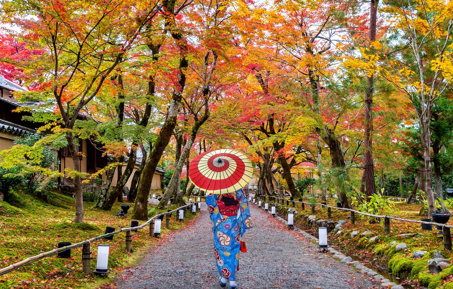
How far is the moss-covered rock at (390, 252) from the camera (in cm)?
697.3
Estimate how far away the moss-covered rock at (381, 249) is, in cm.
737.9
